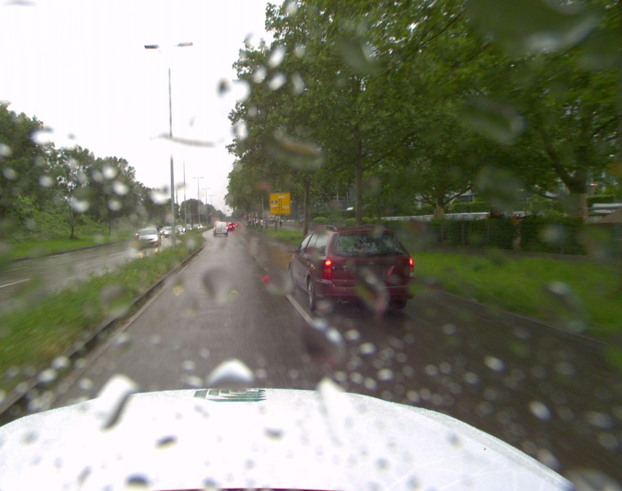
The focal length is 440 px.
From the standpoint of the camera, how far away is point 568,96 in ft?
40.9

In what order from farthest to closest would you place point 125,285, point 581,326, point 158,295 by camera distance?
point 158,295, point 125,285, point 581,326

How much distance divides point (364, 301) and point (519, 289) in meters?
2.92

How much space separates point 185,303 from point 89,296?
2.75 metres

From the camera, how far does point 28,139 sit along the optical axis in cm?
2753

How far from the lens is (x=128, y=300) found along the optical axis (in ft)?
24.9

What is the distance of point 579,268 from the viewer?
1238 centimetres

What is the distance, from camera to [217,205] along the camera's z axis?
54.0 meters

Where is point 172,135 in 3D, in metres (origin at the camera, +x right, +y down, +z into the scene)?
(-6.77, -5.24, 19.96)

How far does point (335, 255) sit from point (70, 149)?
43942 mm

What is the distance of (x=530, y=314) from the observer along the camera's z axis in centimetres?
718

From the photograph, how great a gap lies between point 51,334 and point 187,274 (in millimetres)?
8623

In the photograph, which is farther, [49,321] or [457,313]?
[457,313]

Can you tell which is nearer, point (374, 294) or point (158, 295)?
point (374, 294)

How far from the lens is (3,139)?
25.6 metres

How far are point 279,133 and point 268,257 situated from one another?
3745 centimetres

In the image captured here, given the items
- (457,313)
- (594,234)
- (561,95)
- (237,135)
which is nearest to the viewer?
(457,313)

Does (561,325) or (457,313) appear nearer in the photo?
(561,325)

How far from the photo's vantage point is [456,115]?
63.3 feet

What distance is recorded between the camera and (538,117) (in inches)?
851

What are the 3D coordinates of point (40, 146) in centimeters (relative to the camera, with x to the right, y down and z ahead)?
(-1966, -708, 2826)

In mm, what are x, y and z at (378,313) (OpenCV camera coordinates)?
(922, 1003, 6923)

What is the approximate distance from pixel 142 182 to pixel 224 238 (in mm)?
28468
